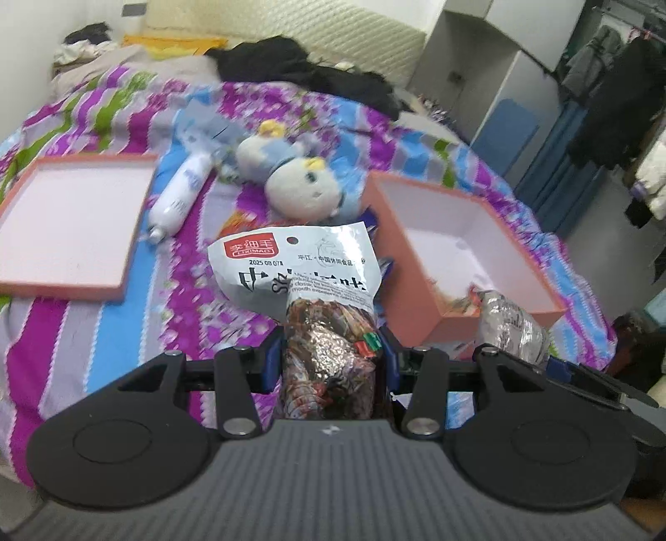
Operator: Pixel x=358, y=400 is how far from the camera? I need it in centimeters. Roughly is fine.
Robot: 11 centimeters
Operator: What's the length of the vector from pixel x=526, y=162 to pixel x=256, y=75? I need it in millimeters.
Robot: 2287 millimeters
